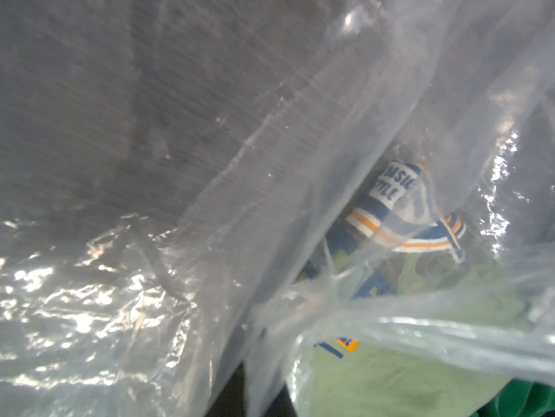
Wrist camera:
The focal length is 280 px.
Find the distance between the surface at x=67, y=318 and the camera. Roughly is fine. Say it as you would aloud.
ten centimetres
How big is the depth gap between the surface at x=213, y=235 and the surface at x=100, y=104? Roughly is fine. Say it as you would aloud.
four centimetres
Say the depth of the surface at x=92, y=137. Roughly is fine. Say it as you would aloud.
eight centimetres
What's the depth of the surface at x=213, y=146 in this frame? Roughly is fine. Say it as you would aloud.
eleven centimetres
